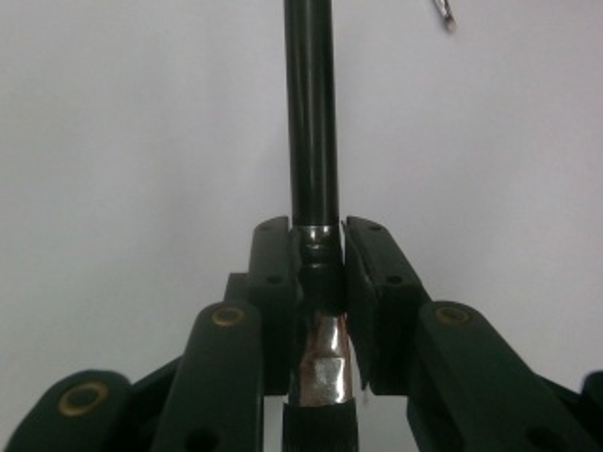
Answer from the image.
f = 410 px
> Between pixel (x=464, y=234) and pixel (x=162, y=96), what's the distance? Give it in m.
0.131 m
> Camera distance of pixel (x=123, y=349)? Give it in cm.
13.3 cm
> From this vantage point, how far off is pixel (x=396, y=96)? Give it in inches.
6.9 in
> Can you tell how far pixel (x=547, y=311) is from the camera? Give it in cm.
16.6 cm
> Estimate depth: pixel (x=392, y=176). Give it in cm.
16.7 cm
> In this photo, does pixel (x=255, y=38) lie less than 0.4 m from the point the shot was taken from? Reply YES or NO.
YES
